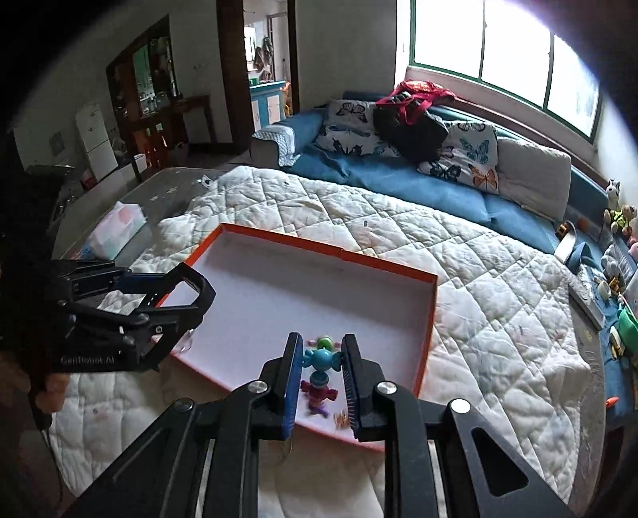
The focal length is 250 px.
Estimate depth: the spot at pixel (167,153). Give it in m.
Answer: About 2.003 m.
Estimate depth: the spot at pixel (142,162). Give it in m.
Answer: About 2.176 m.
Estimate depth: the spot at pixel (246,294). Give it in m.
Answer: About 0.242 m.
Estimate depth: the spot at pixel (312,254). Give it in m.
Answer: About 0.262 m.
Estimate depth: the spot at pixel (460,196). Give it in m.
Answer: About 0.914 m.
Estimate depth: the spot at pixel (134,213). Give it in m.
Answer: About 0.320 m.
